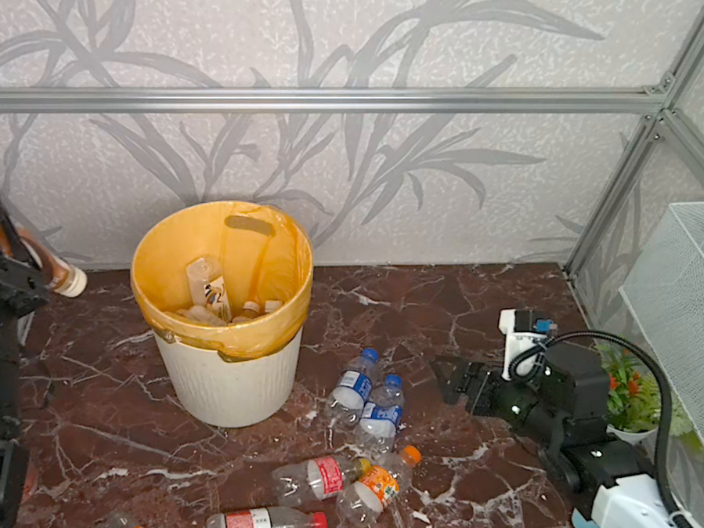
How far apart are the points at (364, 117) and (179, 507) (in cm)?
72.5
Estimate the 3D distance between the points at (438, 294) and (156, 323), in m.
0.646
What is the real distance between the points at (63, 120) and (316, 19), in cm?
46.4
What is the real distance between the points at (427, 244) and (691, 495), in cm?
64.2
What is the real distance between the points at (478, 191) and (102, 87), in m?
0.721
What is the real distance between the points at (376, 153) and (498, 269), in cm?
39.3
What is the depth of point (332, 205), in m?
1.157
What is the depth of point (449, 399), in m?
0.735
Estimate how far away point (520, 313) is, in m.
0.722
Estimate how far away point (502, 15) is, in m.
0.879
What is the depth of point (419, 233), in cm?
121.5
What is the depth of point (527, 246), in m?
1.239
